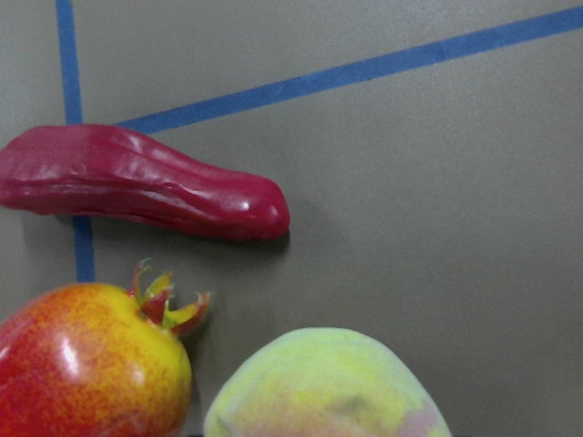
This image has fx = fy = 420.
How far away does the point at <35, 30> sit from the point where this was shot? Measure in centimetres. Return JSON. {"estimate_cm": 23.5}
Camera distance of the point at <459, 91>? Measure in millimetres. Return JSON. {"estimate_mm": 185}
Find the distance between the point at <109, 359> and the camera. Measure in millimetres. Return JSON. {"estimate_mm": 133}
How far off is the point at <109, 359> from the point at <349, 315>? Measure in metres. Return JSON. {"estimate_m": 0.095}
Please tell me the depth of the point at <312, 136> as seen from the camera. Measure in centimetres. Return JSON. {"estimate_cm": 19.5}
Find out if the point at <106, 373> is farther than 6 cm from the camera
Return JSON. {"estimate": true}
